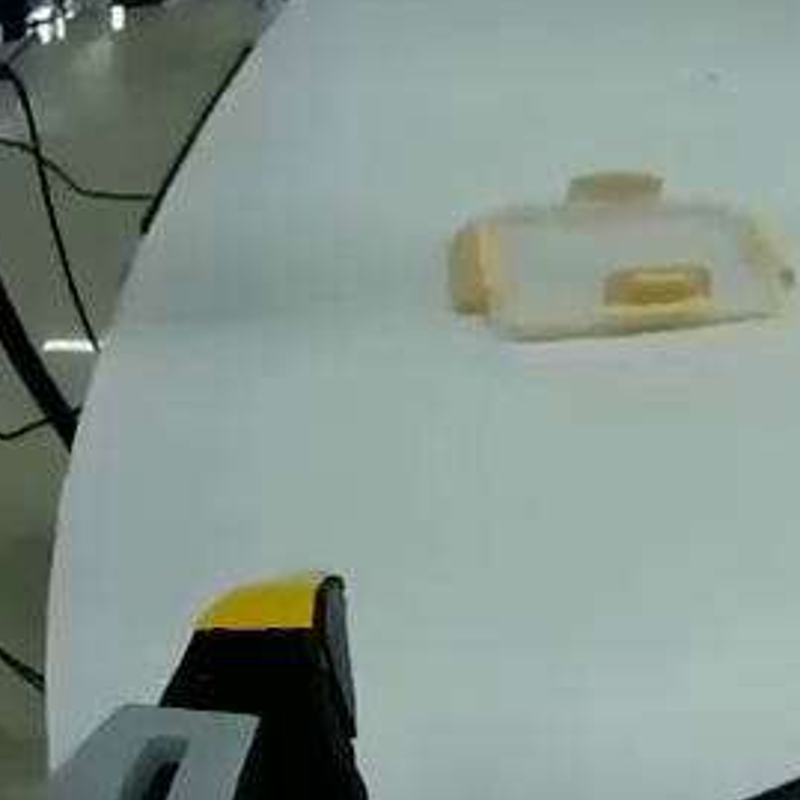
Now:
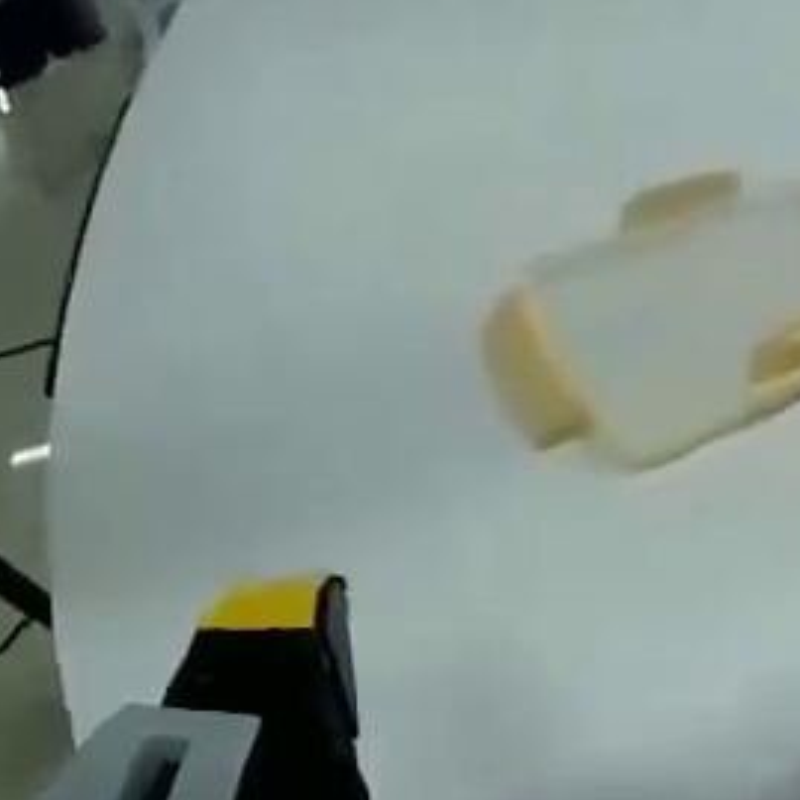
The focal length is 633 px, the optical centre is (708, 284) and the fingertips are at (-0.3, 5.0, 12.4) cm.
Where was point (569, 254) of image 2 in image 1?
[529, 208]
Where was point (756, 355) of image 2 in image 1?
[608, 285]
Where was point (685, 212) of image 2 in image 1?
[619, 198]
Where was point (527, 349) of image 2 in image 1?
[471, 255]
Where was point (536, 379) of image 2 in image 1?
[469, 274]
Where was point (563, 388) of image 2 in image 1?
[483, 282]
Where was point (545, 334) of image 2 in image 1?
[485, 248]
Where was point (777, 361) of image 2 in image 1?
[624, 294]
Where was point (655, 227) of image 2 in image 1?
[594, 203]
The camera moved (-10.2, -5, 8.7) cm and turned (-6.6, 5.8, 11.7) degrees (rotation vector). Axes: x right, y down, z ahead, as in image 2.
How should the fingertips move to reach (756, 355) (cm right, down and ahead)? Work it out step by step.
In image 1: (608, 285)
Lens distortion: small
Without the rotation = (608, 285) rotated by (6.6, -5.8, -11.7) degrees = (536, 239)
Parallax in x = 536 - 756 = -220 px
Pixels from centre = 536 - 708 = -172 px
Depth = (focal length * move right - pixels from centre * move ahead) / parallax = (633 * (-10.2) - (-172) * 8.7) / (-220) = (-6456.6 - (-1496.4)) / (-220) = -4960.2 / (-220) = 22.5 cm
Right of the camera = (x - centre x) * depth / focal length = (756 - 708) * 22.5 / 633 = 1.7 cm
Down from the camera = (y - centre y) * depth / focal length = (355 - 284) * 22.5 / 633 = 2.5 cm
From the fingertips = (right, down, depth) - fingertips = (1.7, 2.5, 22.5) - (-0.3, 5.0, 12.4) = (2.0, -2.5, 10.1) cm
Is that point where the fingertips would close? no
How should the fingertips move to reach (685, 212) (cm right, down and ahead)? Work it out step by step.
In image 1: (619, 198)
Lens distortion: small
Without the rotation = (619, 198) rotated by (6.6, -5.8, -11.7) degrees = (526, 148)
Parallax in x = 526 - 685 = -159 px
Pixels from centre = 526 - 708 = -182 px
Depth = (focal length * move right - pixels from centre * move ahead) / parallax = (633 * (-10.2) - (-182) * 8.7) / (-159) = (-6456.6 - (-1583.4)) / (-159) = -4873.2 / (-159) = 30.6 cm
Right of the camera = (x - centre x) * depth / focal length = (685 - 708) * 30.6 / 633 = -1.1 cm
Down from the camera = (y - centre y) * depth / focal length = (212 - 284) * 30.6 / 633 = -3.5 cm
From the fingertips = (right, down, depth) - fingertips = (-1.1, -3.5, 30.6) - (-0.3, 5.0, 12.4) = (-0.8, -8.5, 18.2) cm
Is that point where the fingertips would close? no
